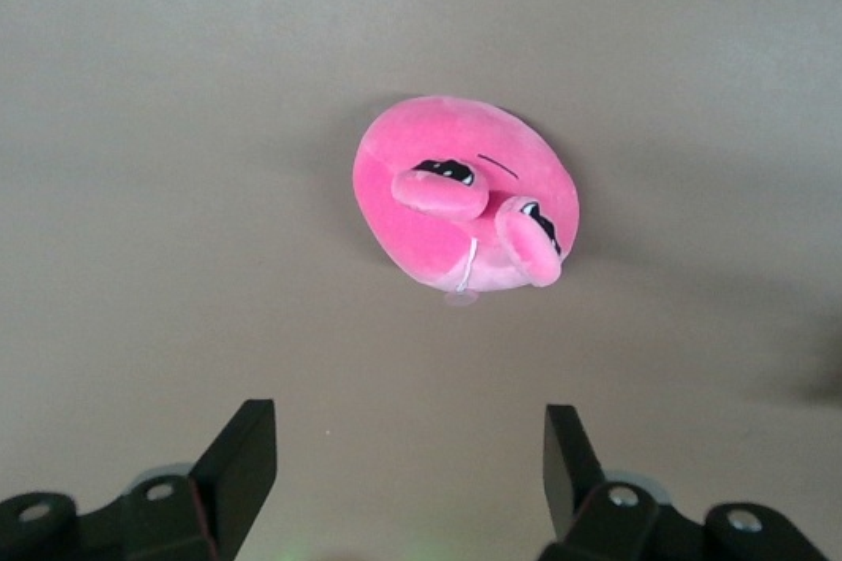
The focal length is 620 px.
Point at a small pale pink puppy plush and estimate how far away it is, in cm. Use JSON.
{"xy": [466, 195], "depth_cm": 37.9}
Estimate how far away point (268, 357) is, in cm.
61.5
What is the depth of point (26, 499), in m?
0.10
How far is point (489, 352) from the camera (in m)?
0.60
